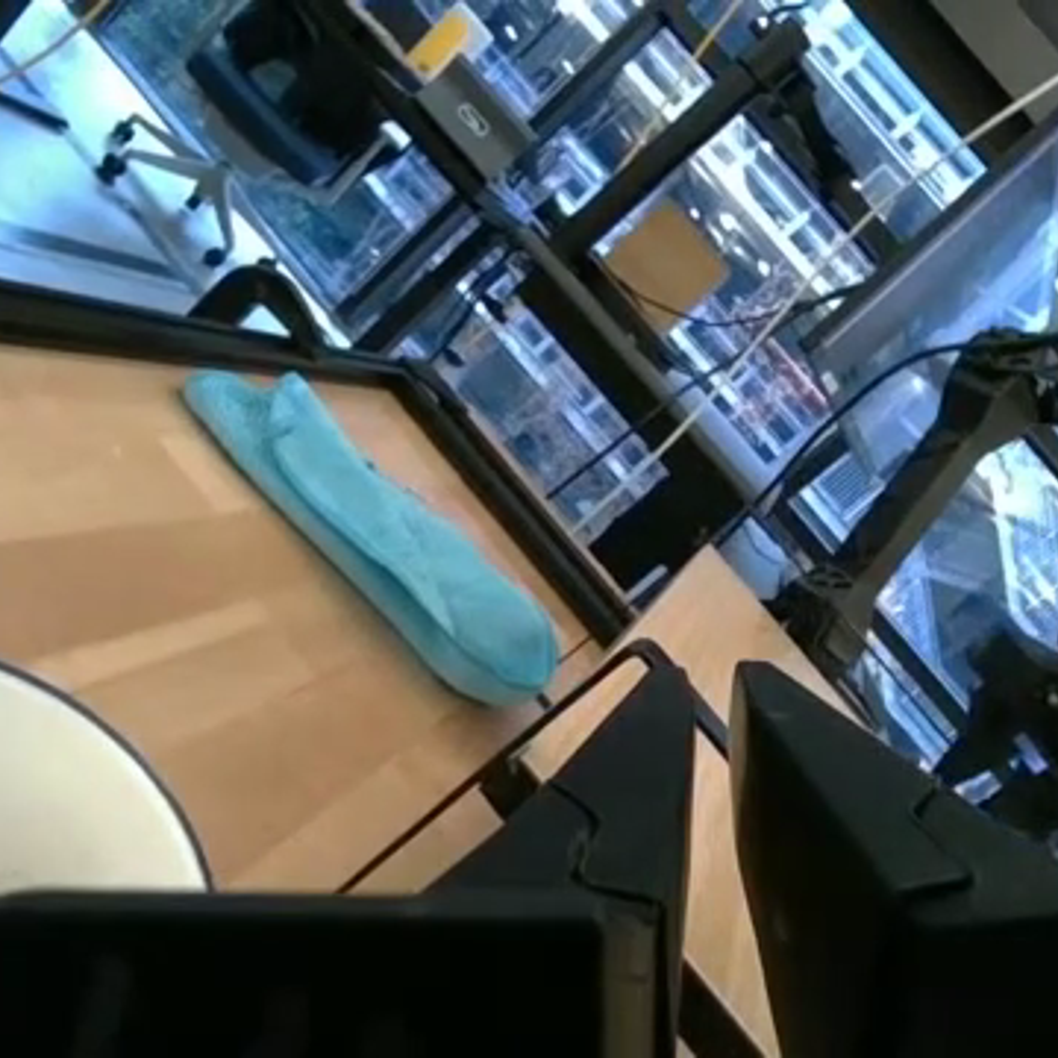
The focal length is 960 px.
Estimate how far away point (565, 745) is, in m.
0.20
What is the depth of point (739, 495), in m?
1.12
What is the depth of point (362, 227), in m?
3.51
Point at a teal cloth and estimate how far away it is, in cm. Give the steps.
Location: (462, 615)
Endpoints: (224, 374), (540, 690)
Size in pixels = sqrt((540 - 224)^2 + (690 - 374)^2) = 447 px
Real size ≈ 24.1 cm
Distance = focal length * real size / size in pixels = 960 * 24.1 / 447 = 51.8 cm
